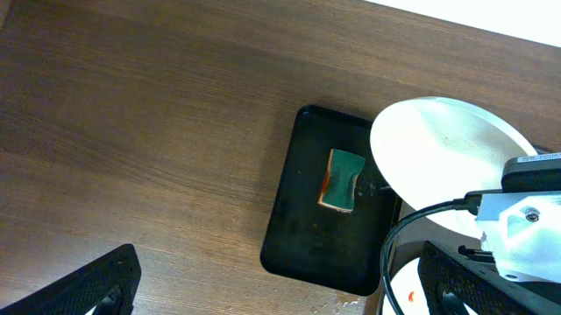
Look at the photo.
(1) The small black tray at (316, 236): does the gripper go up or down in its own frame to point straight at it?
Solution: Down
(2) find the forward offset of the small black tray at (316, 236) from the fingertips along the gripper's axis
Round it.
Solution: Roughly 12 in
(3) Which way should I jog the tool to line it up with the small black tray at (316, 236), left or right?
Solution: Right
